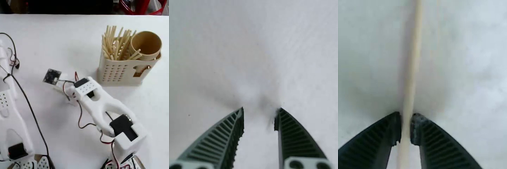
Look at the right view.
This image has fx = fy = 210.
Input: The loose chopstick seen at x=413, y=59 is how far from the camera?
Output: Approx. 13.2 cm.
Input: What's the straight distance from the spot at x=416, y=80 over to the spot at x=419, y=107?
Output: Approx. 1.9 cm.
Input: Which one is more distant from the lens: the spot at x=416, y=80 or the spot at x=441, y=135?
Output: The spot at x=416, y=80.
